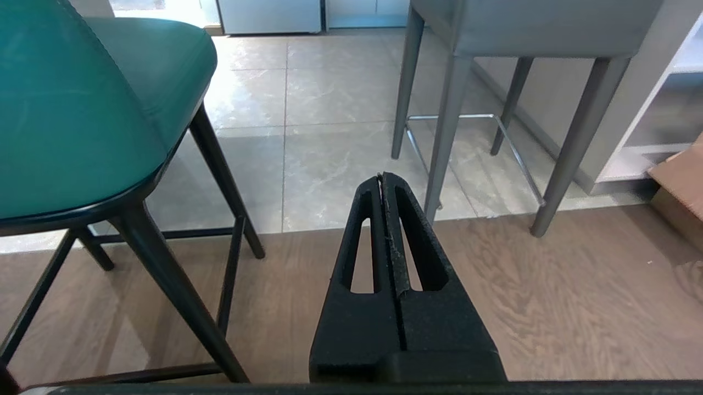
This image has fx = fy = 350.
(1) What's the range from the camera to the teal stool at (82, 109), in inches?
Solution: Approx. 11.3 inches.
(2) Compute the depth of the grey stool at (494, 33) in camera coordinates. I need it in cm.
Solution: Approx. 68.2 centimetres.
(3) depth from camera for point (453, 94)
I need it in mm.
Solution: Approx. 767 millimetres.
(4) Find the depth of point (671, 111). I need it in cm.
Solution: Approx. 140.3 centimetres.
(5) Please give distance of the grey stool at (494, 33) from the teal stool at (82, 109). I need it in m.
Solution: Approx. 0.680 metres.
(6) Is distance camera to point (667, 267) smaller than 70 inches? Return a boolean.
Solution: True
